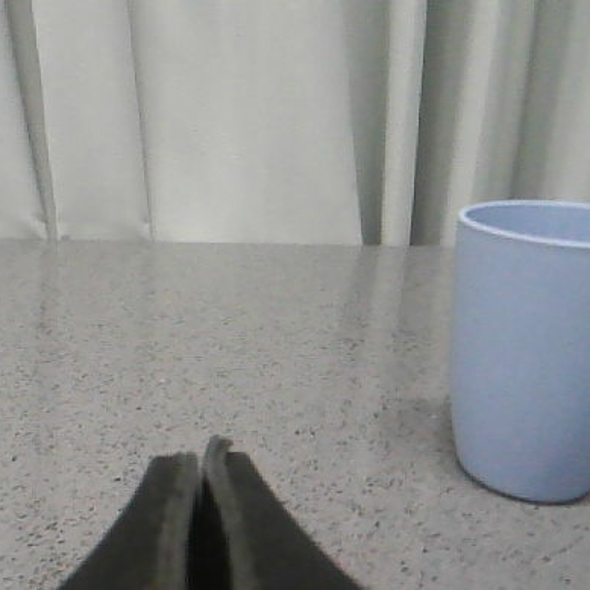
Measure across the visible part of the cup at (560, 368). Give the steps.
Physical span: about 12.2 cm
Endpoints: (550, 501), (573, 203)
Span in the image = sqrt((573 - 550)^2 + (501 - 203)^2) = 299 px
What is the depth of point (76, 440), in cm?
33.5
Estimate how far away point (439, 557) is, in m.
0.261
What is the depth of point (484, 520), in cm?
28.2
